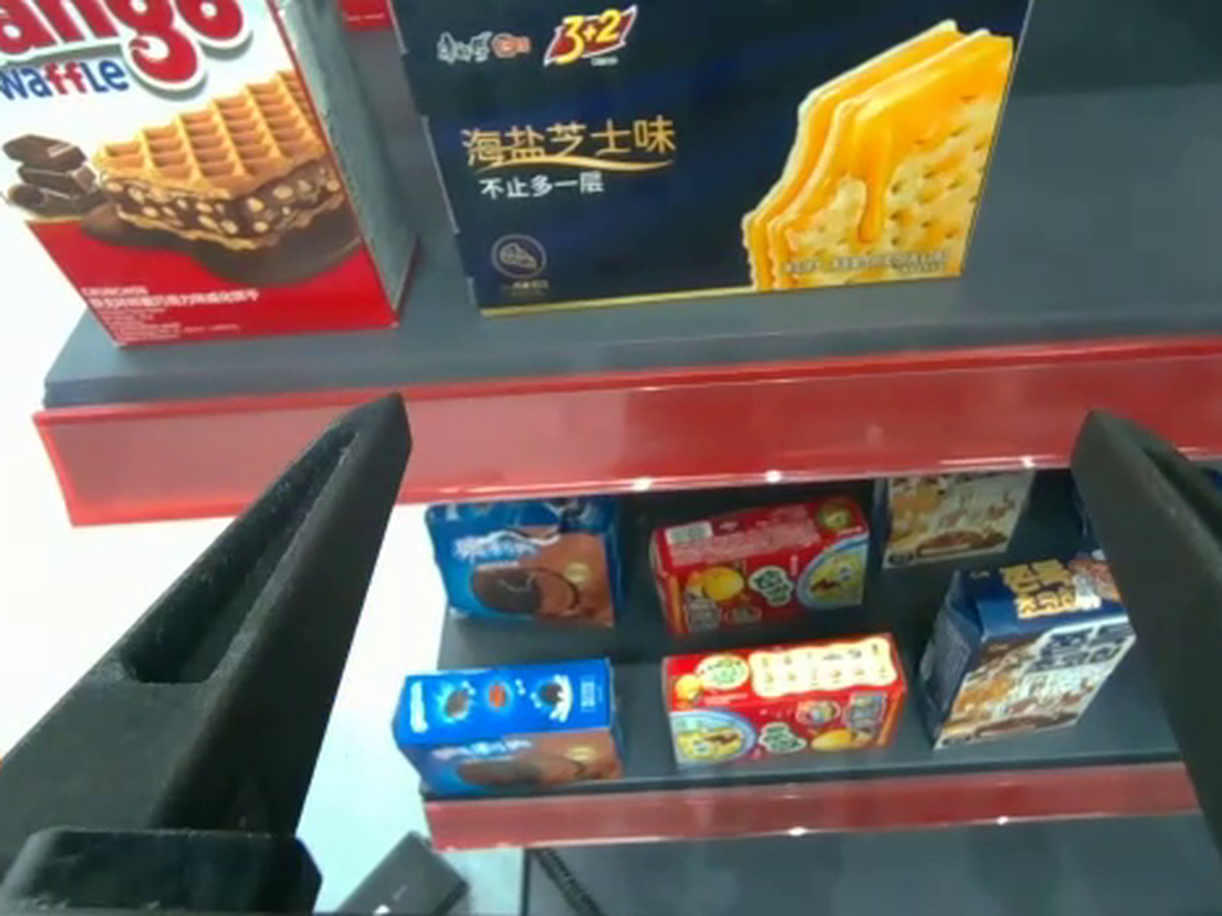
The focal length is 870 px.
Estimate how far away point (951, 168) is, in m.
0.23
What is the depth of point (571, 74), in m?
0.21
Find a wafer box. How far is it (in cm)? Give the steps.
Position in the image: (699, 145)
Edge pixels: (438, 157), (990, 157)
Size in the image = 990 - 438 = 552 px
True size ~ 14.6 cm
Depth = focal length * true size / size in the image = 870 * 14.6 / 552 = 23.0 cm
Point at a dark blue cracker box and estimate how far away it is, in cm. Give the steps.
Position in the image: (501, 728)
Edge pixels: (397, 738), (613, 720)
Size in the image = sqrt((613 - 397)**2 + (738 - 720)**2) = 217 px
True size ~ 12.4 cm
Depth = focal length * true size / size in the image = 870 * 12.4 / 217 = 49.7 cm
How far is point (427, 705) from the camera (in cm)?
49.9
